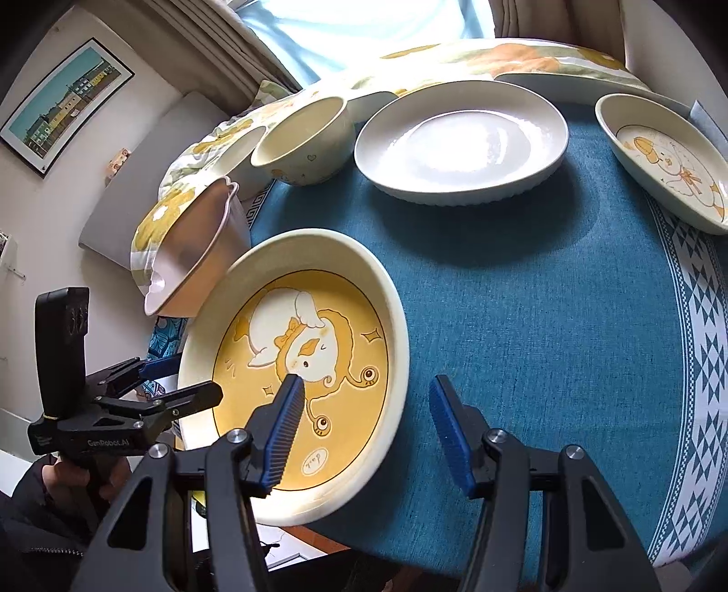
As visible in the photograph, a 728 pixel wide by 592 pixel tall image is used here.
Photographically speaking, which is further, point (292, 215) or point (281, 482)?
point (292, 215)

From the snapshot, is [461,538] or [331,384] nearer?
[461,538]

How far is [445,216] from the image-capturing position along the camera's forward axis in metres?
0.182

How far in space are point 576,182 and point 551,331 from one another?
120 millimetres

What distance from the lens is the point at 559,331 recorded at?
0.123 meters

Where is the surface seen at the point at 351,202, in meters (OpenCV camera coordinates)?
(-0.012, -0.094, 0.230)

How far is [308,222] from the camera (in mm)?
246

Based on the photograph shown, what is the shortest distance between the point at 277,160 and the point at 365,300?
0.155 meters

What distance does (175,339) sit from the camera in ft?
0.962

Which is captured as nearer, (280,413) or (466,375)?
(280,413)

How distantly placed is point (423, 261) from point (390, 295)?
0.053 m

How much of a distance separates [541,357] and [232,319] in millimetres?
237

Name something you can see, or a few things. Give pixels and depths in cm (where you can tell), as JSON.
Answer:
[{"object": "small duck dish", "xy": [664, 159]}, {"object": "white plate", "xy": [460, 141], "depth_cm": 20.1}]

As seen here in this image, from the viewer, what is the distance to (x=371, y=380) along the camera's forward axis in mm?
157

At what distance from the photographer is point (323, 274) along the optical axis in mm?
202

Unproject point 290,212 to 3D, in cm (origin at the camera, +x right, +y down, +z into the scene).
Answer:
(-7.5, -10.0, 26.6)

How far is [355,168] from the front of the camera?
25.0cm

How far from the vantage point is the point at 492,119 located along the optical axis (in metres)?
0.192
